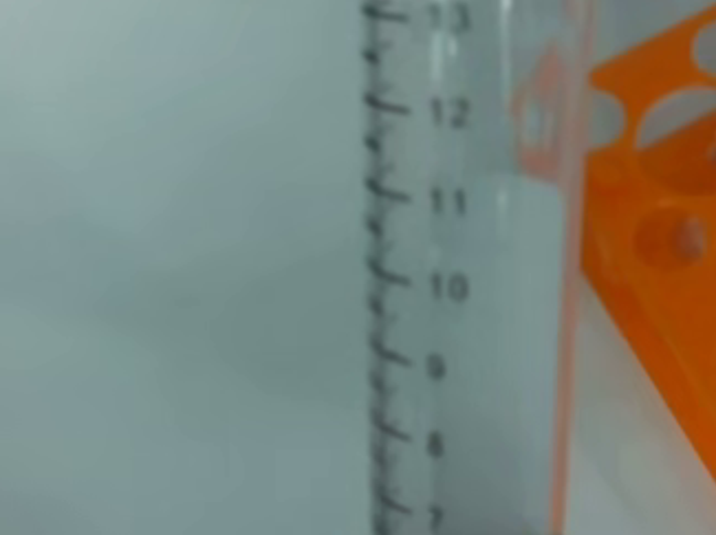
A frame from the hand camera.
- how far apart point 177,216 and point 181,315
Report lengths in cm.
- Just about 3.3 cm.
- How far away from the viewer does point 659,267 sit? Report lengths in cm.
- Close to 31.2 cm.
- For this image, is the camera closer to point 633,276 or not, when compared with point 150,216? True or false?
- True.
- Distance of point 177,216 from the lens? Report lengths in cm.
- Approximately 40.2 cm.
- Please determine how far apart point 150,216 and point 274,353 are. Report lengths in cm.
- Roughly 6.2 cm in a straight line.
- So how far away from us is point 181,315 in this picture? Report lengths in cm.
- Around 38.7 cm.
- Tell me the distance between point 117,280 and point 659,267. Report lengths in cm.
- I'd say 16.6 cm.
